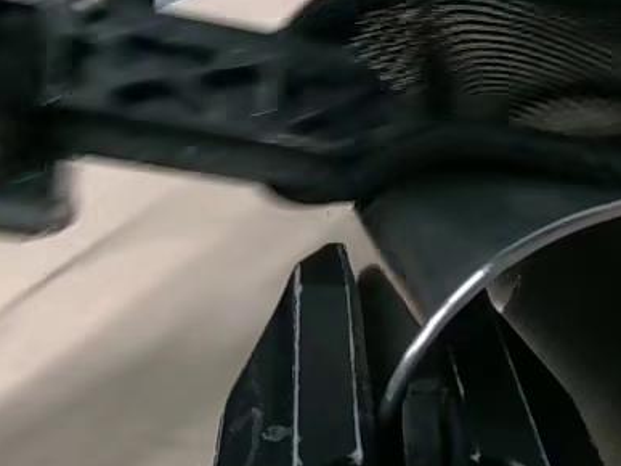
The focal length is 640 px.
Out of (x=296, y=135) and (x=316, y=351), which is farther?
(x=296, y=135)

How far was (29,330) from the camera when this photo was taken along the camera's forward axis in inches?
9.35

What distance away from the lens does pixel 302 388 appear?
62mm

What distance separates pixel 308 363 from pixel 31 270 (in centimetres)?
23.8

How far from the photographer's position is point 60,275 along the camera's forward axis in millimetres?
262

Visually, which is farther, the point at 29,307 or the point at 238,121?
the point at 29,307

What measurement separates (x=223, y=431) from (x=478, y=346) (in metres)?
0.027

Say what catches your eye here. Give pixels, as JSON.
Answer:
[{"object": "pouch", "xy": [559, 53]}]

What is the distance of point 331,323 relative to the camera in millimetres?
69

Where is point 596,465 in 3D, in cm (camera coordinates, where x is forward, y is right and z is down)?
(5.9, 2.6, 2.1)

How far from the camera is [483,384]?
62mm

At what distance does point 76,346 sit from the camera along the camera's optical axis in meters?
0.224

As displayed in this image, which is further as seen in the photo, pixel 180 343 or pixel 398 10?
pixel 180 343

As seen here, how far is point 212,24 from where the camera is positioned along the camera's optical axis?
0.101 m

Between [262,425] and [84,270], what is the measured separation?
21.9 centimetres

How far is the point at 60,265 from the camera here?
0.267m

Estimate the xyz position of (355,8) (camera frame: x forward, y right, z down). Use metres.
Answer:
(0.095, 0.007, -0.034)
